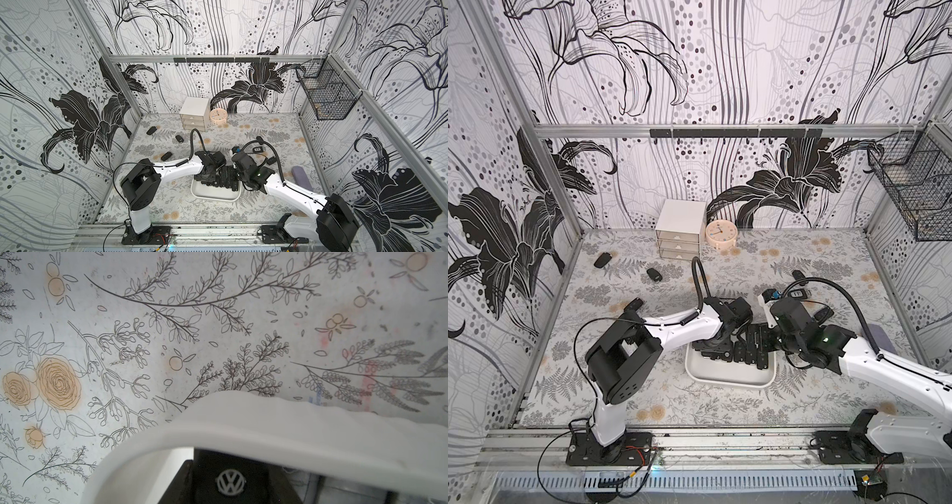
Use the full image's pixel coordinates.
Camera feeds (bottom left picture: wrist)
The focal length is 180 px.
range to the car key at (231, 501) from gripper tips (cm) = 2
